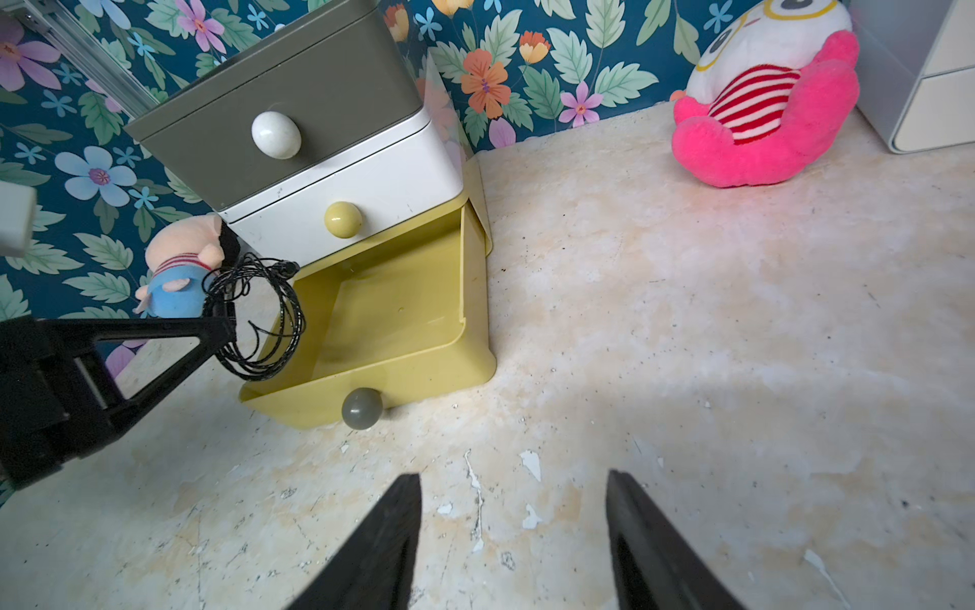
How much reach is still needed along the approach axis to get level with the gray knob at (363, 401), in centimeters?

13.1 cm

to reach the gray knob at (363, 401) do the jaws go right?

no

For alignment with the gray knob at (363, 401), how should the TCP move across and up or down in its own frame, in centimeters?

10.5 cm left; 9.0 cm down

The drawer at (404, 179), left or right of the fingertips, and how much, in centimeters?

8.5 cm left

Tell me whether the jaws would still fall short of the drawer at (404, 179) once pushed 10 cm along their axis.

yes

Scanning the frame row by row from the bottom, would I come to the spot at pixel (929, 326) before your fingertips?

no

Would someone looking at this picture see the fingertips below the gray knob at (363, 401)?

yes

